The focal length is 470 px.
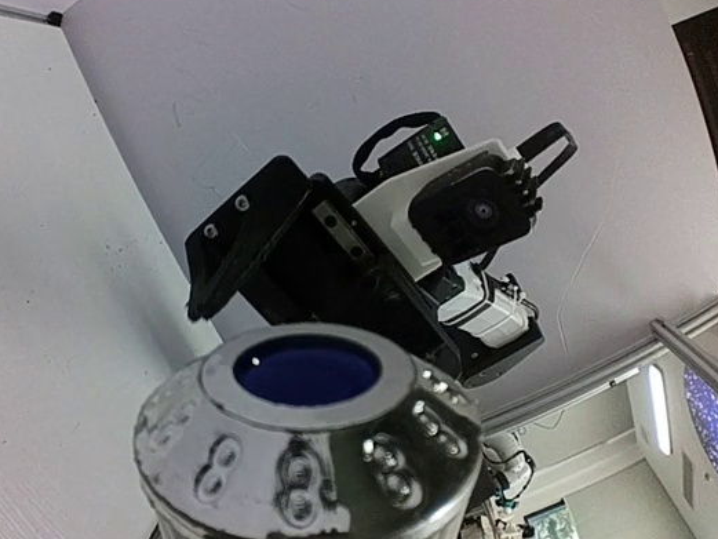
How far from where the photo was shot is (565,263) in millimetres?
756

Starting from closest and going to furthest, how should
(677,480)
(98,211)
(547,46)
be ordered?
(98,211) → (547,46) → (677,480)

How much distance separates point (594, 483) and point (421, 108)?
576.5cm

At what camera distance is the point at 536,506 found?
16.567 feet

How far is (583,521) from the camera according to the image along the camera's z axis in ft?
14.709

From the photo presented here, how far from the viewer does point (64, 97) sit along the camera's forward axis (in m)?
0.587

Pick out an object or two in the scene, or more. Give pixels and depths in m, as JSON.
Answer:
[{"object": "knob", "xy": [301, 447], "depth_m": 0.048}]

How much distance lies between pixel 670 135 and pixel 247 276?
81.4cm

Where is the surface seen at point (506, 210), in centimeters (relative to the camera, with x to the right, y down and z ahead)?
(6.1, -2.4, 18.8)

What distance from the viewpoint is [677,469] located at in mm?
3786

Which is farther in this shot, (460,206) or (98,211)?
(98,211)

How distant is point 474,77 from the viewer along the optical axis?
26.69 inches

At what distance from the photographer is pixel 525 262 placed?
75.7cm

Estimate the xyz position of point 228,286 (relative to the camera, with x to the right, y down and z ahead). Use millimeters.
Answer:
(-45, 6, 158)

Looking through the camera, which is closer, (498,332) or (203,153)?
(498,332)

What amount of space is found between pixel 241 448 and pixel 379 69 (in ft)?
2.355

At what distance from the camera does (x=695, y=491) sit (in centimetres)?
342.7

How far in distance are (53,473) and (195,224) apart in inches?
19.58
